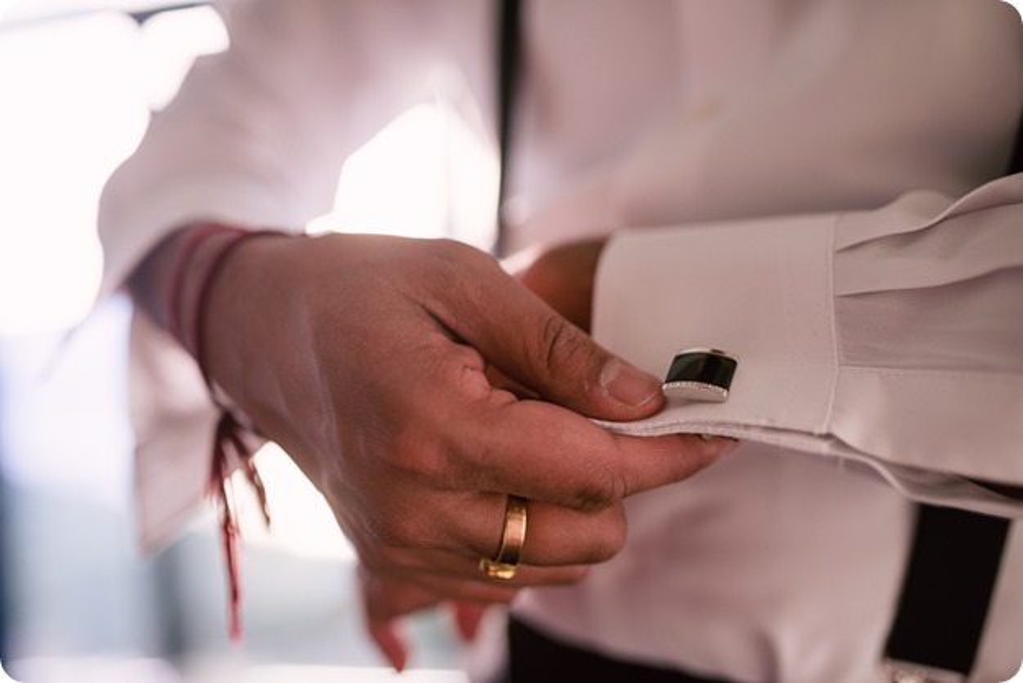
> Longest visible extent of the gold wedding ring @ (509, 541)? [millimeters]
19 millimeters
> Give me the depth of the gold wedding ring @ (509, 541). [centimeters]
21.9 centimeters
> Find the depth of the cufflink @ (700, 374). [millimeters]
203 millimeters
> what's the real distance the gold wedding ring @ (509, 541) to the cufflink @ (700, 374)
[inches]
2.4 inches
